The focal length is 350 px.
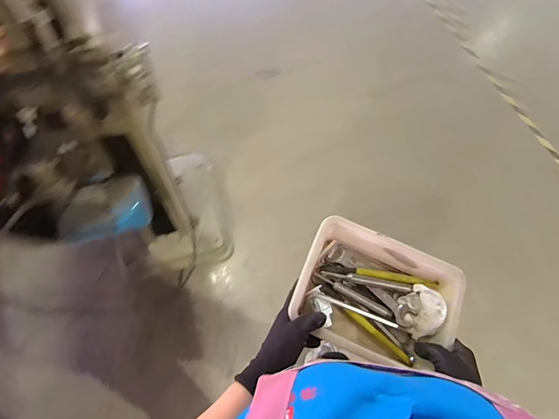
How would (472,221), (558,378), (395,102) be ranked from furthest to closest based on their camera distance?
(395,102)
(472,221)
(558,378)

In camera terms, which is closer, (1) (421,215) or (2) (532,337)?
(2) (532,337)

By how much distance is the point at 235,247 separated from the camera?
1.600 meters

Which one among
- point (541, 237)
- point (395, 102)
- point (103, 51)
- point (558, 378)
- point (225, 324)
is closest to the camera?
point (103, 51)

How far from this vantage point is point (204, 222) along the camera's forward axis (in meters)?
1.576

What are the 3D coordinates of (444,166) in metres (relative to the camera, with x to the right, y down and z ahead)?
(1.109, -0.286, 2.321)

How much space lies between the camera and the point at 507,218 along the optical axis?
2094 millimetres

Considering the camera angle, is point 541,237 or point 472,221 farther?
point 472,221

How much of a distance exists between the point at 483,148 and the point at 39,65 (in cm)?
241.7

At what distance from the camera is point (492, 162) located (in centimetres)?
221.5

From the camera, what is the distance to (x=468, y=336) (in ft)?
6.570

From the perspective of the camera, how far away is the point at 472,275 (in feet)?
7.044

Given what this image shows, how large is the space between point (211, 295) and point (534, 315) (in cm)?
174.7

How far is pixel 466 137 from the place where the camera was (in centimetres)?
230.3

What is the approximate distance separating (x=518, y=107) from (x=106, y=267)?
8.843ft

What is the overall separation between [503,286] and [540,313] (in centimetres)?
21.5

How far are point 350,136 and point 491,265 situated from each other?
47.99 inches

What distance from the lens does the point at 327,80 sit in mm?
2357

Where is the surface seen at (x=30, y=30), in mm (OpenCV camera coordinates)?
(-403, -290, 560)

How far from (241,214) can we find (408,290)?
1.965 meters

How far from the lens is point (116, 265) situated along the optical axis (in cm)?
143.9

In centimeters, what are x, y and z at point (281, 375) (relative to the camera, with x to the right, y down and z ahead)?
(0.2, 15.2, 31.7)

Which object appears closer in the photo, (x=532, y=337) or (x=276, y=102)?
(x=532, y=337)
